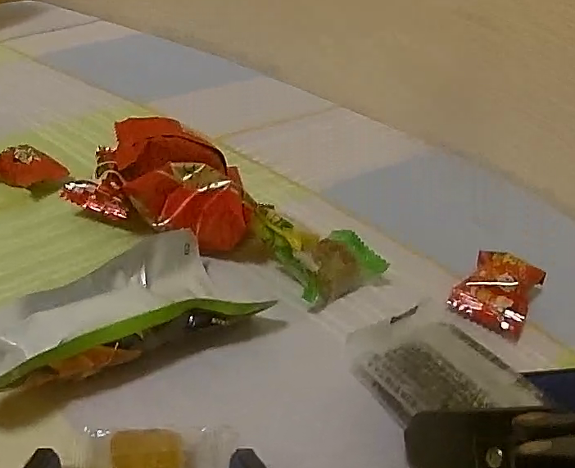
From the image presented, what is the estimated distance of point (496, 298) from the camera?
24.3 centimetres

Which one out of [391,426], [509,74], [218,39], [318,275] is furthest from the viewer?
[218,39]

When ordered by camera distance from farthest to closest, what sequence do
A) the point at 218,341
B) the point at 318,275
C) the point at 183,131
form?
1. the point at 183,131
2. the point at 318,275
3. the point at 218,341

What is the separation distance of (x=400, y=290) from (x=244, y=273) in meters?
0.067

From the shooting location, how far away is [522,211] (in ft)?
1.120

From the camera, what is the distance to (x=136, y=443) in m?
0.159

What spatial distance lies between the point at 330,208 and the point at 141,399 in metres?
0.154

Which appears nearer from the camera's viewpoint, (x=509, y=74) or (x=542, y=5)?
(x=542, y=5)

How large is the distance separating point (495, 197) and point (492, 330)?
0.421 ft

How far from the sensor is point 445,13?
14.27 inches

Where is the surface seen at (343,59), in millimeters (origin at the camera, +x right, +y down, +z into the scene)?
(44, -125, 428)

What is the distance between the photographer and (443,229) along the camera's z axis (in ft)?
1.009

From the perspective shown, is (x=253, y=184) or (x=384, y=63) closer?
(x=253, y=184)

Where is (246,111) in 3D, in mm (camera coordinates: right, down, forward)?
(-26, -81, 403)

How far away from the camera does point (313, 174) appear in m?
0.336

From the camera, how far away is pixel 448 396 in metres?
0.179

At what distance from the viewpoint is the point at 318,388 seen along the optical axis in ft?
0.667

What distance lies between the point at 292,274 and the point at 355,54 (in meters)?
0.227

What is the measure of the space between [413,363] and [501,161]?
0.224m

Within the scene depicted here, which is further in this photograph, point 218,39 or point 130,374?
point 218,39

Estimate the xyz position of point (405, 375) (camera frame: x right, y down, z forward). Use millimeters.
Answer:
(38, 43, 187)

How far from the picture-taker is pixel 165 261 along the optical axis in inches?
8.91

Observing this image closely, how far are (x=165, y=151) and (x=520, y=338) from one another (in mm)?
179
